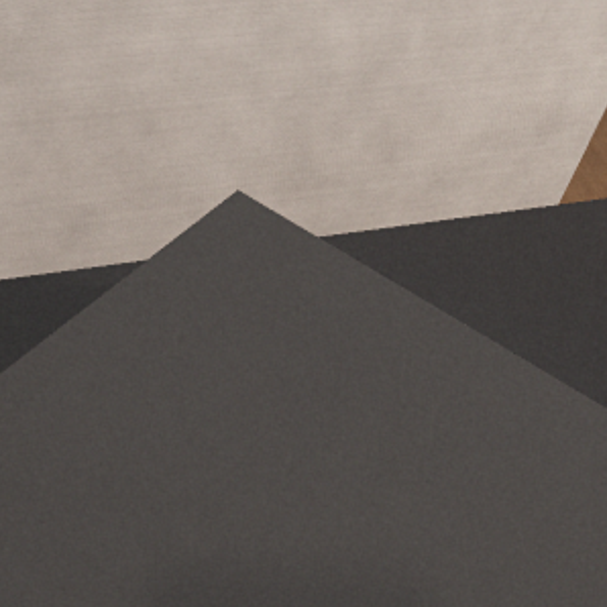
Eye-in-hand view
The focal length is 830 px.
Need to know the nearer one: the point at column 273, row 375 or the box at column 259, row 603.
The box at column 259, row 603.
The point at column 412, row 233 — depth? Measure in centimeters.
29.7 cm.
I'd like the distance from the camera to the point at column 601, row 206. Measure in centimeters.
32.0 cm.
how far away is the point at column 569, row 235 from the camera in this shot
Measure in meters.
0.307 m.
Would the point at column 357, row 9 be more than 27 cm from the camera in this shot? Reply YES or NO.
YES.
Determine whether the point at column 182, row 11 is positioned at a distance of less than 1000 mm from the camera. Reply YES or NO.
YES.
